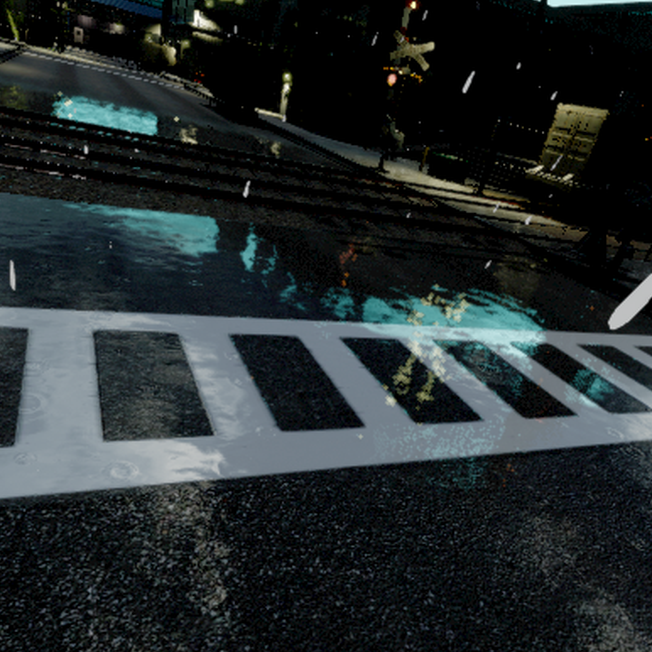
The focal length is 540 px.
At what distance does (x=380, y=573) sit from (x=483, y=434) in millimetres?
2310

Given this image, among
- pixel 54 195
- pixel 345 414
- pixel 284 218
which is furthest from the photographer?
pixel 284 218

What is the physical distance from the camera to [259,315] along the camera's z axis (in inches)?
267

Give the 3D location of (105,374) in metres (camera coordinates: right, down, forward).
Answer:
(-1.95, 0.43, 4.78)

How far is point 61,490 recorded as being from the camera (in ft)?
11.2

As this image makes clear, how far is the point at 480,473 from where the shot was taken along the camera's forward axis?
464 centimetres

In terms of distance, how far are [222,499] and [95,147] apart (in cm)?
1303

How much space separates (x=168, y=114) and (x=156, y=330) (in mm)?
25559

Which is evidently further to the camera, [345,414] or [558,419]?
[558,419]

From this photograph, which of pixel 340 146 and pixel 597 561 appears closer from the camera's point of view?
pixel 597 561

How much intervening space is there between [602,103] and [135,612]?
39522 mm

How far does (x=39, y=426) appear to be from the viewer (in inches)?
155

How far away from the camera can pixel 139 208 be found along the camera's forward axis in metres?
10.1

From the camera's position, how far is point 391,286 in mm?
9180

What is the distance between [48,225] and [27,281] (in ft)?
7.46

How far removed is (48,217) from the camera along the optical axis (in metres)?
8.47

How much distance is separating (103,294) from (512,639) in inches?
211

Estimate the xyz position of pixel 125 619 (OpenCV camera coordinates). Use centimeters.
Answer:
(-103, 151, 272)

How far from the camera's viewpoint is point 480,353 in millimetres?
7249

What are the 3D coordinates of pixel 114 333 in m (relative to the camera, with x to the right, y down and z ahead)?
(-2.15, 0.09, 5.50)

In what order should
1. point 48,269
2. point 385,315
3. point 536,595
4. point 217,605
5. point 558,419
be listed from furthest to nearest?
point 385,315 → point 48,269 → point 558,419 → point 536,595 → point 217,605

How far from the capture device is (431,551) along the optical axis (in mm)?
3645

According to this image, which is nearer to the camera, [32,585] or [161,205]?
[32,585]
